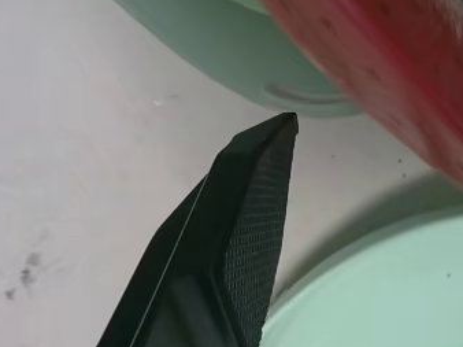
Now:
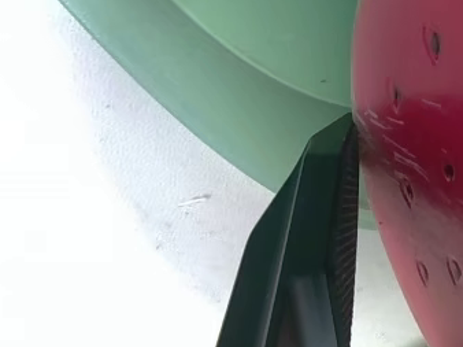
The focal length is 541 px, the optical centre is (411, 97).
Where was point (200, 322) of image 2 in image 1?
hidden
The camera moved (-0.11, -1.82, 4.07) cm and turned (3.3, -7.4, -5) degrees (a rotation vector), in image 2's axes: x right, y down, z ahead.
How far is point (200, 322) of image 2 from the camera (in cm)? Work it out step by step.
Same point in image 1: hidden, so can't triangulate
Depth ≈ 14.6 cm
